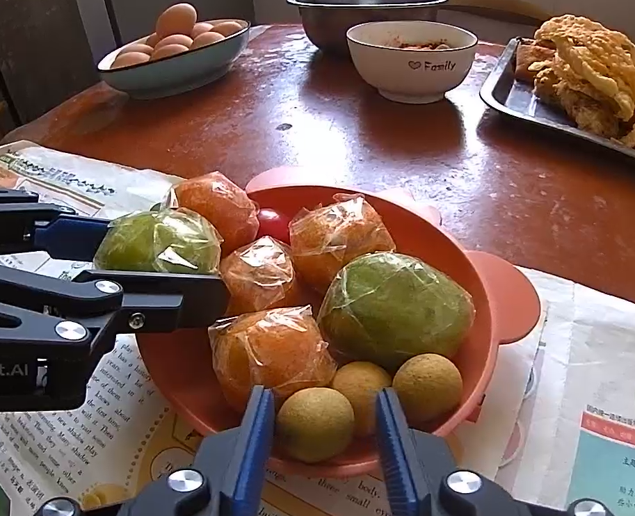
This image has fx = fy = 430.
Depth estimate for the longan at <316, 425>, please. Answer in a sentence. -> It's about 11.8 cm away.
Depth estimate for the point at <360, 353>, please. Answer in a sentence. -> It's about 14.6 cm away.
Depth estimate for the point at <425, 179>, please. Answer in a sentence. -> It's about 26.6 cm away.
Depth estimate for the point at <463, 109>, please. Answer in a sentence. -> It's about 34.2 cm away.
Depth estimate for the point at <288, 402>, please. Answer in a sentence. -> It's about 12.3 cm away.
